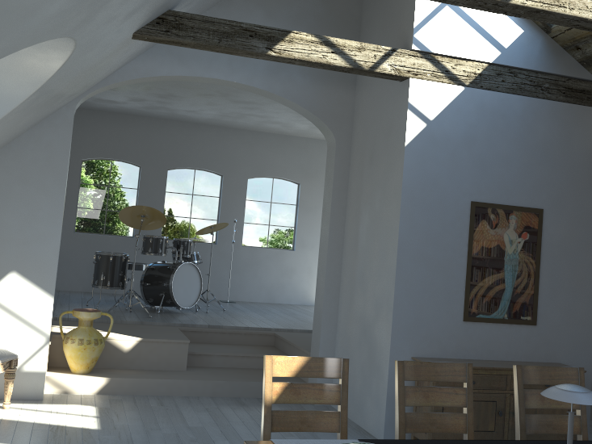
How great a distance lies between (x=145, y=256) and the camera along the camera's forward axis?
1180 cm

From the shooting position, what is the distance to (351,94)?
7.34 meters

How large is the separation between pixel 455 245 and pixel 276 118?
5.23 metres

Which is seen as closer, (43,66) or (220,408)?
(43,66)

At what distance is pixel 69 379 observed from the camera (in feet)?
22.2

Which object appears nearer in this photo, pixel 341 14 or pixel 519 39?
pixel 519 39

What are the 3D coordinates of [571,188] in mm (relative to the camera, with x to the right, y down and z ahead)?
(2533, -310, 6615)

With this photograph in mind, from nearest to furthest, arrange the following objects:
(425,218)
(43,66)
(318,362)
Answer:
(318,362) → (43,66) → (425,218)

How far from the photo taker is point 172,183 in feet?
39.5

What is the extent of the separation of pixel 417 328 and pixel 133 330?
11.0ft

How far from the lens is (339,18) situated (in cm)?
730

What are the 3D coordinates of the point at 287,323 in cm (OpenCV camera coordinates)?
(-11, 135, 961)

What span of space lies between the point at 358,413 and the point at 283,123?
577 centimetres

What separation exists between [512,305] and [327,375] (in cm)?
312

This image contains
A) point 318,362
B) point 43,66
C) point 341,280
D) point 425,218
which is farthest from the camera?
point 341,280

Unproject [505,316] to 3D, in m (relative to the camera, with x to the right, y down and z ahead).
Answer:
(1.85, 0.84, 6.40)

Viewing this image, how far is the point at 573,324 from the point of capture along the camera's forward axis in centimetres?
661

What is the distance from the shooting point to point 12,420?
5.74 metres

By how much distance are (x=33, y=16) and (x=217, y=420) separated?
13.2 ft

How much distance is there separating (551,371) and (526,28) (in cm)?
350

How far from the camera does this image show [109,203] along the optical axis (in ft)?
38.5

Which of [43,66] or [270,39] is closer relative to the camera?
[43,66]

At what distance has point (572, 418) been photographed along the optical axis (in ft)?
9.93
